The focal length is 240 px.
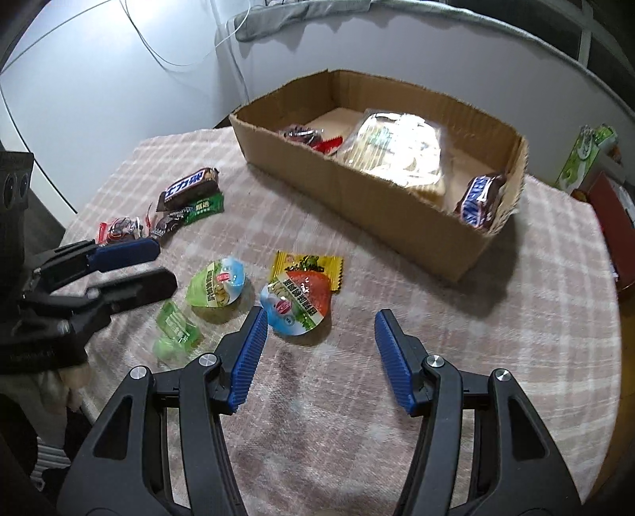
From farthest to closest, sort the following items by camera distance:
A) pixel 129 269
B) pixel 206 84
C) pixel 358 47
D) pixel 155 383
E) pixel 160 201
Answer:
1. pixel 206 84
2. pixel 358 47
3. pixel 160 201
4. pixel 129 269
5. pixel 155 383

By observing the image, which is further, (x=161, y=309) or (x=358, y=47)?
(x=358, y=47)

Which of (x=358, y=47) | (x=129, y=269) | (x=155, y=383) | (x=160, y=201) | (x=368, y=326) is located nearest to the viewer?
(x=155, y=383)

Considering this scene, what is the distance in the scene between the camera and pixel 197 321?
16.1cm

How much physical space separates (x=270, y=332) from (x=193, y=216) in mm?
144

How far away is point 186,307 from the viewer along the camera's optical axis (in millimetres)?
168

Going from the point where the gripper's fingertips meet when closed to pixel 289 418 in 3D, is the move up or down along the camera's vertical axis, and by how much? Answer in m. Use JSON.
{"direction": "down", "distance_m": 0.063}

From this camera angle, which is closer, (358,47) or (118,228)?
(118,228)

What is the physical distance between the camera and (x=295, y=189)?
8.88 inches

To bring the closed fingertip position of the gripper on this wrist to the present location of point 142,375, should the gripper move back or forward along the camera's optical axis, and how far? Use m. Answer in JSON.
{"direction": "back", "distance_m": 0.070}

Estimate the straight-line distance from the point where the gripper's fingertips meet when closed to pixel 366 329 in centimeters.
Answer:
3.7

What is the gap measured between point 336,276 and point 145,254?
14.2 centimetres

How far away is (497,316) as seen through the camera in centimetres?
13.6

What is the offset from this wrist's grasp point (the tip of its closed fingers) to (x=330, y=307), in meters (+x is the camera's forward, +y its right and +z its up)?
(0.030, 0.007, -0.001)

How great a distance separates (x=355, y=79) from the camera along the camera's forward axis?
256 mm

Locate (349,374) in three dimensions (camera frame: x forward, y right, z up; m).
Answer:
(0.132, 0.018, -0.074)

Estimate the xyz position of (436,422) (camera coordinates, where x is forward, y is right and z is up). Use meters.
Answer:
(0.048, 0.032, -0.046)

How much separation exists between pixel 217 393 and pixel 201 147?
1.114ft

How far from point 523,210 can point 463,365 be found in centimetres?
17.1

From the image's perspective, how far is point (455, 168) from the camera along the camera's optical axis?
209 millimetres

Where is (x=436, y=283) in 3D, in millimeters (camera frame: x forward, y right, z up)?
(158, 83, -23)

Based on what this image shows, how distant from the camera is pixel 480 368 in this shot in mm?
119

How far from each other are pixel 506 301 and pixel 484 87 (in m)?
0.603

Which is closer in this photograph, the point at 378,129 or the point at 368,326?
the point at 368,326

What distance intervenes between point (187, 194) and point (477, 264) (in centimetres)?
27.8

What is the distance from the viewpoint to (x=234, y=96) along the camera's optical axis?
26.12 inches

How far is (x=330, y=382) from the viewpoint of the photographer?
0.427ft
